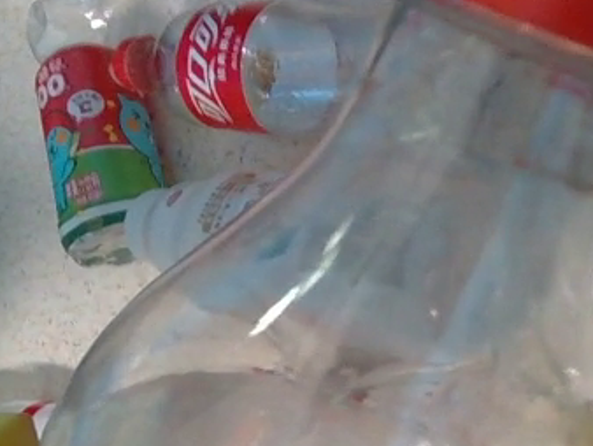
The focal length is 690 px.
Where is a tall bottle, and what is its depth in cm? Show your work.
Pixel: (102, 157)
Edge pixels: (41, 116), (139, 99)
Size in the image = sqrt((139 - 41)^2 + (116 - 99)^2) = 99 px
Real size: about 5.5 cm
Depth = focal length * real size / size in the image = 690 * 5.5 / 99 = 38.3 cm
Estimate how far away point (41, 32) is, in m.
0.413
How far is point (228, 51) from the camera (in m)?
0.295
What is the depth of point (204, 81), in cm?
30.7
